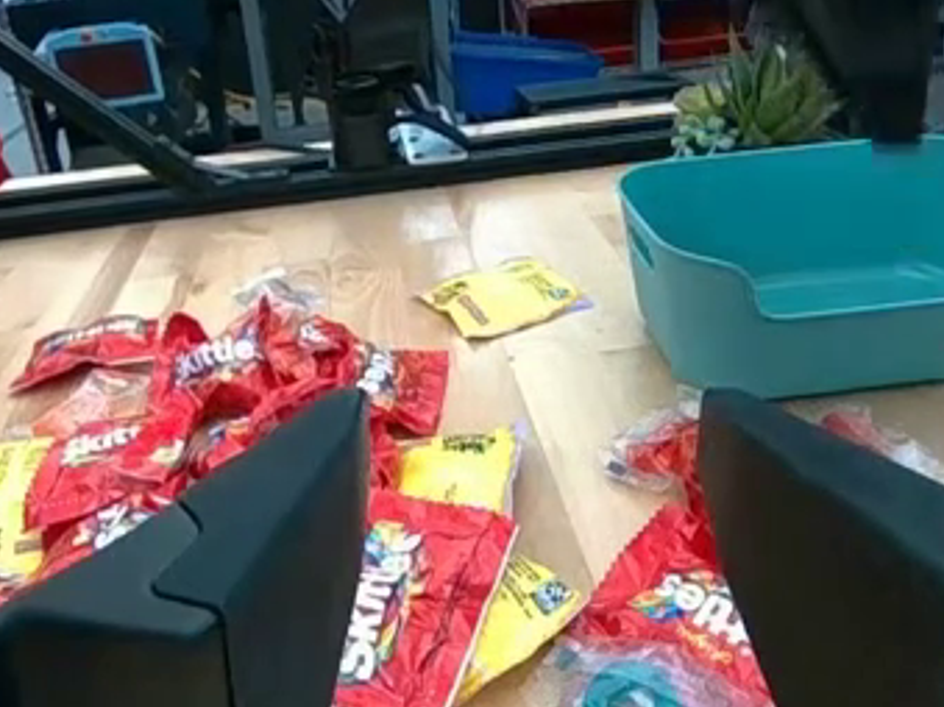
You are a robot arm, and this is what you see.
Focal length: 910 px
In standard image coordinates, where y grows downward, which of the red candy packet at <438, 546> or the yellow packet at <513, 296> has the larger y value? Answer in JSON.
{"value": "the red candy packet"}

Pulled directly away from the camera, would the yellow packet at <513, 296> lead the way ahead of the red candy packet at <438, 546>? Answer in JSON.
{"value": "yes"}

